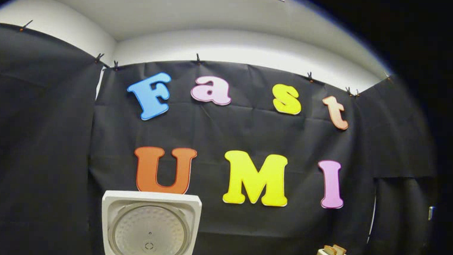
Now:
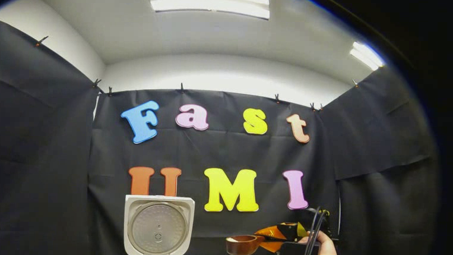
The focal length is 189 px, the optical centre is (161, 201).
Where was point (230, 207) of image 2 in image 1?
[253, 200]
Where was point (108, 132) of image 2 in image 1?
[113, 109]
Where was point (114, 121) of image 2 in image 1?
[120, 96]
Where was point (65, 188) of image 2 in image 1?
[60, 174]
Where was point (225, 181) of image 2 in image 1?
[250, 167]
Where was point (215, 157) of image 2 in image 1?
[238, 137]
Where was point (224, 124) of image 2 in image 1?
[249, 99]
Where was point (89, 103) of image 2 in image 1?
[91, 78]
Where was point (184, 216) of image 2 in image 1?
[185, 221]
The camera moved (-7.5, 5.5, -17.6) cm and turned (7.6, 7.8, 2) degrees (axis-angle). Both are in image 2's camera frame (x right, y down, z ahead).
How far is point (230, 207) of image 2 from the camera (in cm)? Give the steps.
Same point in image 1: (253, 200)
Lens distortion: too large to triangulate
Estimated depth: about 109.5 cm
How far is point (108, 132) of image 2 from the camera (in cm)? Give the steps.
Same point in image 1: (113, 109)
Lens distortion: too large to triangulate
Estimated depth: about 114.4 cm
